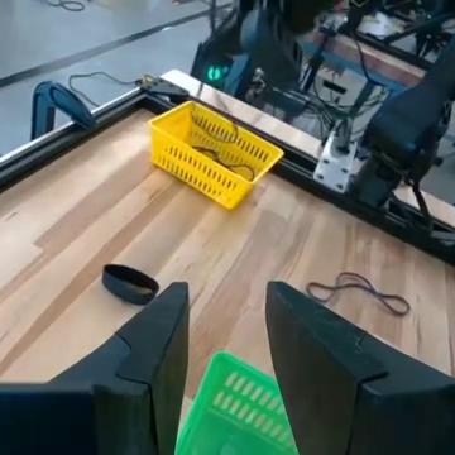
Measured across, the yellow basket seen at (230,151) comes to 16.3 centimetres.
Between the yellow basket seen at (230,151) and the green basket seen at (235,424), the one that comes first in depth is the green basket.
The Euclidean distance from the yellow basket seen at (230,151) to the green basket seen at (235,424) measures 37.2 centimetres.
